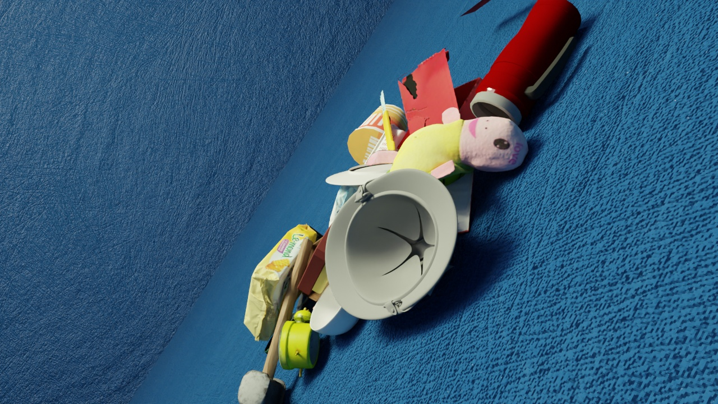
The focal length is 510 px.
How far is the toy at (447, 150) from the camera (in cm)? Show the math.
Opposite edges: (366, 163), (521, 130)
Actual size across the view ≈ 22.8 cm
Apparent size = sqrt((521 - 366)^2 + (163 - 130)^2) = 158 px
Distance = focal length * actual size / apparent size = 510 * 22.8 / 158 = 73.6 cm
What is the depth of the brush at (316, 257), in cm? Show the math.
Opposite edges: (329, 227), (299, 290)
Actual size across the view ≈ 12.0 cm
Apparent size = sqrt((329 - 299)^2 + (290 - 227)^2) = 70 px
Distance = focal length * actual size / apparent size = 510 * 12.0 / 70 = 87.4 cm
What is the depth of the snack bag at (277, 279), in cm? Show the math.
Opposite edges: (308, 224), (254, 338)
Actual size across the view ≈ 26.2 cm
Apparent size = sqrt((308 - 254)^2 + (338 - 224)^2) = 126 px
Distance = focal length * actual size / apparent size = 510 * 26.2 / 126 = 106.0 cm
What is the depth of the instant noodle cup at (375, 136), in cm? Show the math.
Opposite edges: (354, 160), (404, 111)
Actual size across the view ≈ 16.4 cm
Apparent size = sqrt((404 - 354)^2 + (160 - 111)^2) = 70 px
Distance = focal length * actual size / apparent size = 510 * 16.4 / 70 = 119.5 cm
